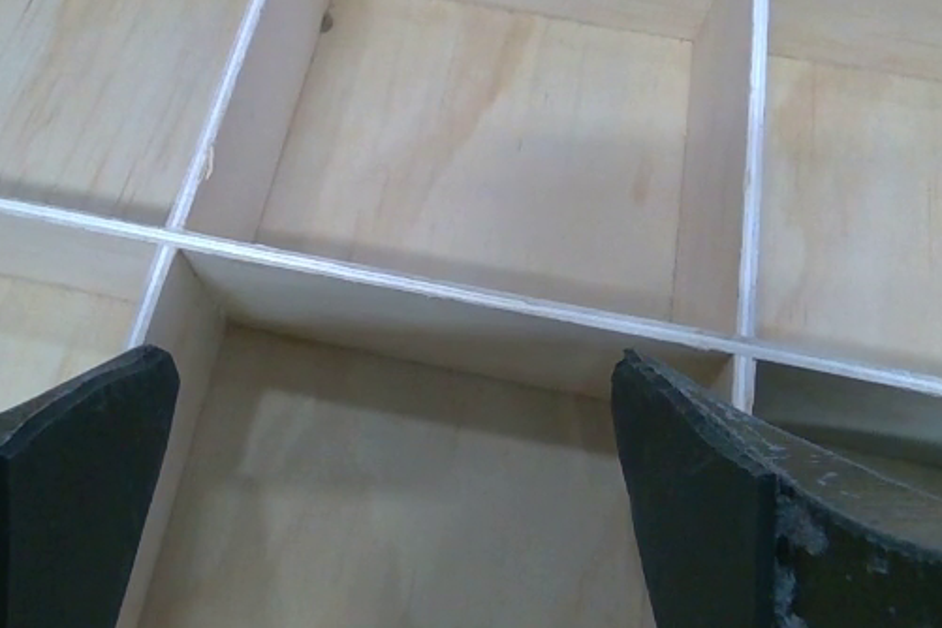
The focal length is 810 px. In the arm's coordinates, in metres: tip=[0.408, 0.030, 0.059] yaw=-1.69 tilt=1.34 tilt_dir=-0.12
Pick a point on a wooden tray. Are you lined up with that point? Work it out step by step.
Wooden tray: pixel (401, 108)
Where the gripper would land if lowered straight down: (390, 424)
Offset right in the image ≈ 0.000 m
Offset up in the image ≈ 0.087 m
Image right, in the arm's axes = (cos(yaw), sin(yaw)) = (cos(-1.69), sin(-1.69)) = (-0.119, -0.993)
Image up, in the arm's axes = (-sin(yaw), cos(yaw)) = (0.993, -0.119)
Move = offset right × image right + offset up × image up = 0.000 × (-0.119, -0.993) + 0.087 × (0.993, -0.119) = (0.086, -0.010) m
Target = tip + move = (0.408, 0.030) + (0.086, -0.010) = (0.494, 0.020) m
Distance to move = √(0.086² + (-0.010)²) = 0.087 m
Lined up (within 0.02 m)? 0.087 ≥ 0.02, so no
